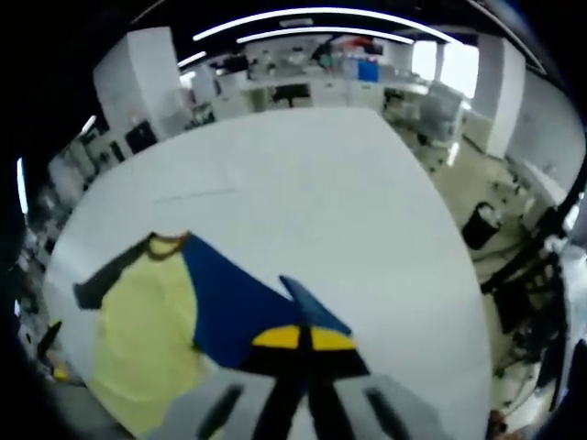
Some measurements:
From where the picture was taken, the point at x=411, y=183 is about fifteen inches away.
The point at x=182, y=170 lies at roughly twenty-one inches from the camera.
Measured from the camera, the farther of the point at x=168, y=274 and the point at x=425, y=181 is the point at x=425, y=181.
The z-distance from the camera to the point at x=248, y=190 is sixteen inches.
